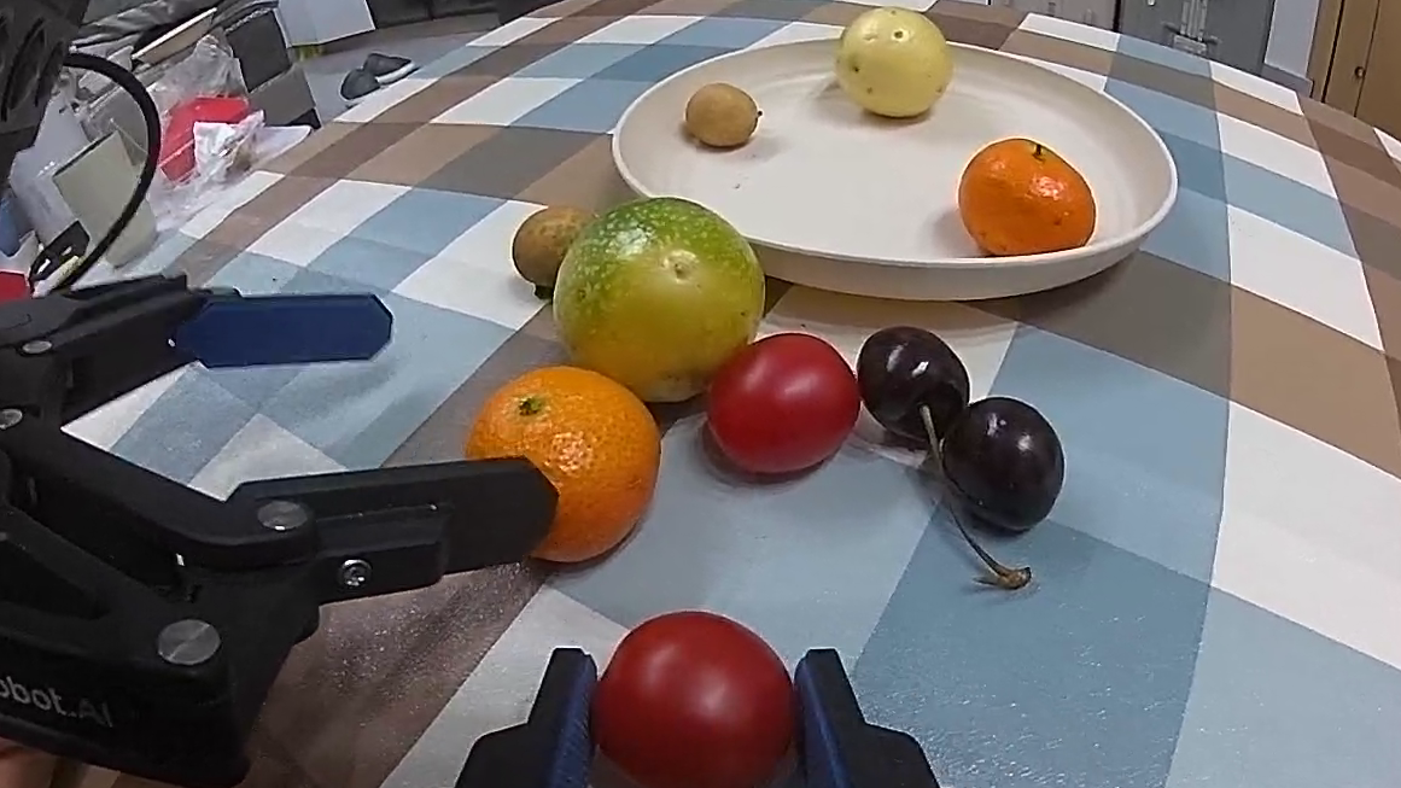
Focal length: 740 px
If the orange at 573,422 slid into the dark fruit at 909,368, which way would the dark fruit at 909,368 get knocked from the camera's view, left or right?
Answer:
Right.
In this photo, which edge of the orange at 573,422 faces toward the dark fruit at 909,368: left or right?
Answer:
Right.
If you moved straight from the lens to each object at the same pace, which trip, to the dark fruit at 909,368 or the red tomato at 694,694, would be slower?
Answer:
The dark fruit.
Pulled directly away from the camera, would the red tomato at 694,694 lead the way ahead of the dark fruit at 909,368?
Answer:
No.
